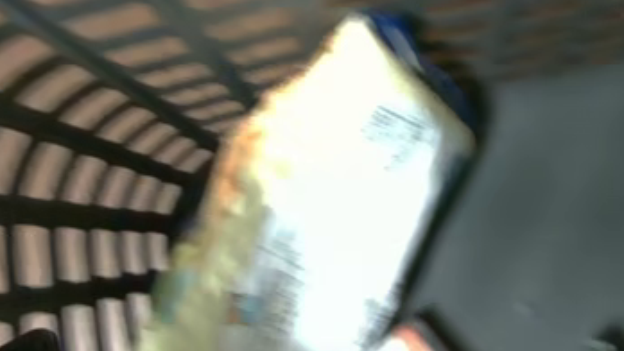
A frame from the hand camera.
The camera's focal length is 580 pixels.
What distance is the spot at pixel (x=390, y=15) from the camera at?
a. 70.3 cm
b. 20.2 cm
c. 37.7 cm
b. 20.2 cm
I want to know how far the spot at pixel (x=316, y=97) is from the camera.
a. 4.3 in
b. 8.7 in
b. 8.7 in
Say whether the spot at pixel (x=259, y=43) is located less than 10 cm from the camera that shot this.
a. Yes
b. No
b. No
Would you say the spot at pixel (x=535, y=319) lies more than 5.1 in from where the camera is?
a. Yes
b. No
a. Yes
